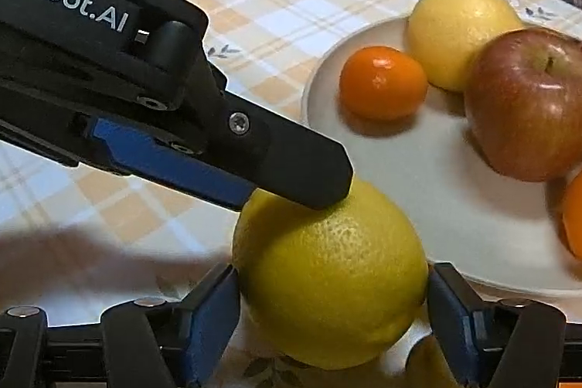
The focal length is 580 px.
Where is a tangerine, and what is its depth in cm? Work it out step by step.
Pixel: (383, 83)
Opposite edges: (339, 78), (427, 88)
Size in the image = √((427 - 339)² + (88 - 78)²) = 89 px
Actual size ≈ 4.2 cm
Depth = focal length × actual size / size in the image = 580 × 4.2 / 89 = 27.4 cm
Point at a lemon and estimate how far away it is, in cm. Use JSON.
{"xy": [331, 285], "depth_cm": 13.4}
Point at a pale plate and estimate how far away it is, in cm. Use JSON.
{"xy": [486, 222], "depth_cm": 23.6}
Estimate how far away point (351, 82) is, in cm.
27.1
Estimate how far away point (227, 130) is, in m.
0.129
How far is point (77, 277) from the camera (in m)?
0.209
